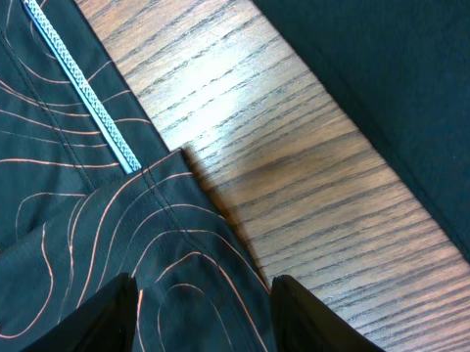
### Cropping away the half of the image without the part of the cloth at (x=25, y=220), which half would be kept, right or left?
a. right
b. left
b. left

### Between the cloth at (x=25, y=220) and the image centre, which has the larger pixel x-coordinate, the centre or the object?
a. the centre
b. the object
a. the centre

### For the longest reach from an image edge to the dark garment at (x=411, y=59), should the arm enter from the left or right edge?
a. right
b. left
b. left

